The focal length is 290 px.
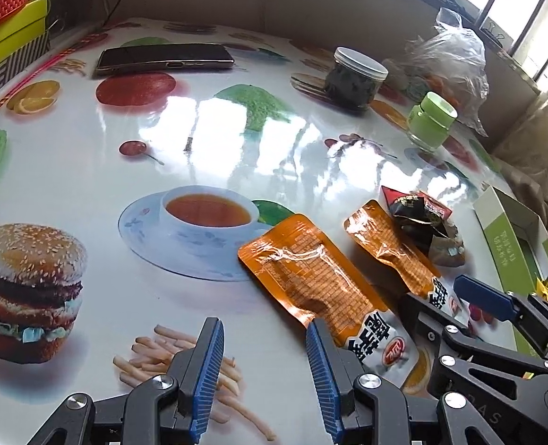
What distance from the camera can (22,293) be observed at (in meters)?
0.110

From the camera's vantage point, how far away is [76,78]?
241 millimetres

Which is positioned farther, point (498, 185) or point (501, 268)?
point (498, 185)

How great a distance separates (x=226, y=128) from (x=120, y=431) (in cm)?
22.4

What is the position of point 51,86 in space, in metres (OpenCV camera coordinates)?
(-0.240, -0.159, 0.224)

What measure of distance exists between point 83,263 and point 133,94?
0.600ft

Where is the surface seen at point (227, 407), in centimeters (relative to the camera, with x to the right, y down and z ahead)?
(-2.1, 8.4, 11.2)

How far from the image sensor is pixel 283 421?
114 millimetres

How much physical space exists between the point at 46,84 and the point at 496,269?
529mm

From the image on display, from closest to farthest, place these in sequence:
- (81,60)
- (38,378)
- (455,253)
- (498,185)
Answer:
(38,378) < (455,253) < (81,60) < (498,185)

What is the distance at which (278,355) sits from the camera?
0.134 m

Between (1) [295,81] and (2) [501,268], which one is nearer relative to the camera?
(2) [501,268]

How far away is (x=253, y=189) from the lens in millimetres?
198

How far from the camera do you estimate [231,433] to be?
0.105 meters

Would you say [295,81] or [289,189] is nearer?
[289,189]

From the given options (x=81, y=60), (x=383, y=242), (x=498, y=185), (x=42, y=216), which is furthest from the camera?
(x=498, y=185)

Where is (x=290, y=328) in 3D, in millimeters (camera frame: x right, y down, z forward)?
(9, 55, 145)

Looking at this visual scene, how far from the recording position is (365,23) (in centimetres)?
47.0

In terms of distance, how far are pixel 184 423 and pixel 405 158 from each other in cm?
31.5

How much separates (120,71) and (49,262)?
0.784 ft

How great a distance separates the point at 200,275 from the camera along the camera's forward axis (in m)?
0.149

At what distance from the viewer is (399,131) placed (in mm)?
339

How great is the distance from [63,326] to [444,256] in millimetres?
274
